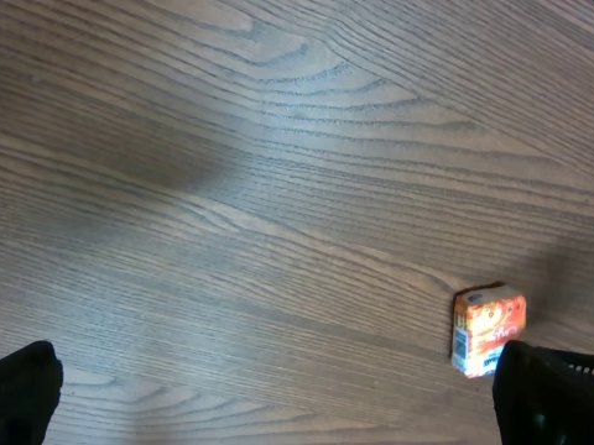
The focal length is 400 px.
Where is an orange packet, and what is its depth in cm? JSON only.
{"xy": [490, 309], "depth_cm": 33.3}
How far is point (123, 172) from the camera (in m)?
0.271
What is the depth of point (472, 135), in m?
0.308
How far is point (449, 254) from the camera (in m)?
0.338
